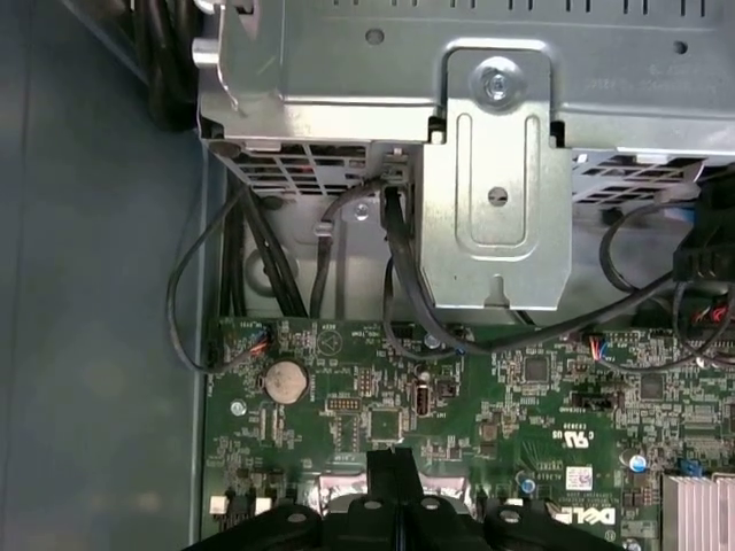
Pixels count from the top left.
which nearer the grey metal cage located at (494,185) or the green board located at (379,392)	The grey metal cage
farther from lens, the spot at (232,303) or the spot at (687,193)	The spot at (232,303)
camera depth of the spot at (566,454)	22.3 centimetres
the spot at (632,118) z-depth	14.8 centimetres
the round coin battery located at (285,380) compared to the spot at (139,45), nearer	The spot at (139,45)
